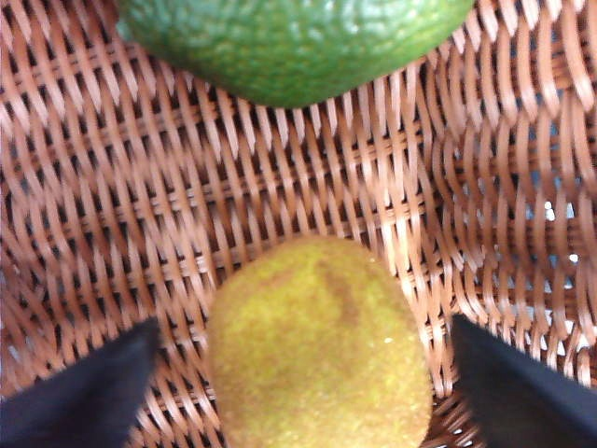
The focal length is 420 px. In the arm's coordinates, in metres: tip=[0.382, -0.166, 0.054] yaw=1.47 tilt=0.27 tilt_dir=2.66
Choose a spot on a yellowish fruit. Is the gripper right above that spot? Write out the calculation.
Yellowish fruit: pixel (317, 347)
Going straight down, the gripper lands at: (309, 326)
Error right in the image ≈ -0.002 m
Error up in the image ≈ 0.006 m, ignoring height (the point only appears below the landing spot because of the viewpoint)
Image right, in the arm's axes = (cos(yaw), sin(yaw)) = (cos(1.47), sin(1.47)) = (0.101, 0.995)
Image up, in the arm's axes = (-sin(yaw), cos(yaw)) = (-0.995, 0.101)
Move = error right * image right + error up * image up = -0.002 * (0.101, 0.995) + 0.006 * (-0.995, 0.101) = (-0.006, -0.001) m
Goal = tip + move = (0.382, -0.166) + (-0.006, -0.001) = (0.376, -0.167) m
Distance to move = sqrt((-0.006)^2 + (-0.001)^2) = 0.006 m
Lined up (within 0.02 m)? 0.006 < 0.02, so yes
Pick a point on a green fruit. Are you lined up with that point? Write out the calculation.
Green fruit: pixel (294, 42)
Going straight down, the gripper lands at: (309, 326)
Error right in the image ≈ -0.006 m
Error up in the image ≈ 0.070 m
Image right, in the arm's axes = (cos(yaw), sin(yaw)) = (cos(1.47), sin(1.47)) = (0.101, 0.995)
Image up, in the arm's axes = (-sin(yaw), cos(yaw)) = (-0.995, 0.101)
Move = error right * image right + error up * image up = -0.006 * (0.101, 0.995) + 0.070 * (-0.995, 0.101) = (-0.070, 0.001) m
Goal = tip + move = (0.382, -0.166) + (-0.070, 0.001) = (0.312, -0.165) m
Distance to move = sqrt((-0.070)^2 + 0.001^2) = 0.070 m
Lined up (within 0.02 m)? 0.070 >= 0.02, so no
